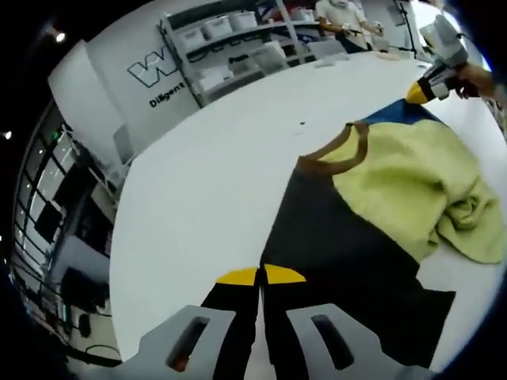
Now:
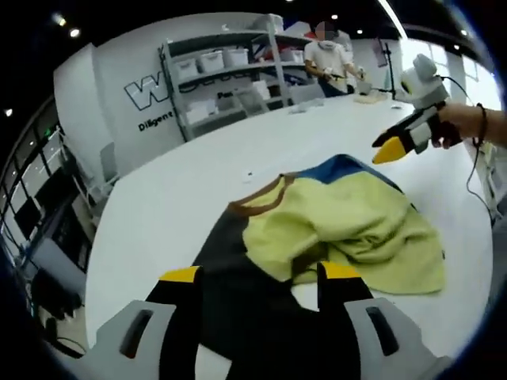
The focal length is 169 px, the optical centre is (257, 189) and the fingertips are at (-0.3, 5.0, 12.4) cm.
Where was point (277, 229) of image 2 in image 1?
[385, 190]
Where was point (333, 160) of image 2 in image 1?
[398, 104]
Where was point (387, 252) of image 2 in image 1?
[478, 216]
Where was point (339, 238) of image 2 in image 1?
[457, 199]
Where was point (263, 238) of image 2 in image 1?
[372, 202]
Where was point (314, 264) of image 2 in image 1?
[434, 234]
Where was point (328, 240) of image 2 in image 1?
[451, 202]
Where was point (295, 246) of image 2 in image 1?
[430, 211]
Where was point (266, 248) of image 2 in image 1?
[387, 215]
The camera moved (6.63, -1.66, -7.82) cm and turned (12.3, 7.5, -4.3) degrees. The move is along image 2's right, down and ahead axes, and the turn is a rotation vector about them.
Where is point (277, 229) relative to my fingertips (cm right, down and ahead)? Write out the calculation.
Match in image 1: (385, 190)
Lens distortion: too large to triangulate
Depth ≈ 20.9 cm
Right of the camera ≈ 2.6 cm
Down from the camera ≈ 5.1 cm
Offset = (right, down, depth) - fingertips = (2.6, 5.1, 20.9) - (-0.3, 5.0, 12.4) = (2.9, 0.1, 8.5) cm
Would closing now pinch that exact spot? no
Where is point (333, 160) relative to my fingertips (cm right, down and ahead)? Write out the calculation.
Match in image 1: (398, 104)
Lens distortion: too large to triangulate
Depth ≈ 31.3 cm
Right of the camera ≈ 15.4 cm
Down from the camera ≈ -5.9 cm
Offset = (right, down, depth) - fingertips = (15.4, -5.9, 31.3) - (-0.3, 5.0, 12.4) = (15.7, -10.9, 18.9) cm
Would closing now pinch that exact spot? no
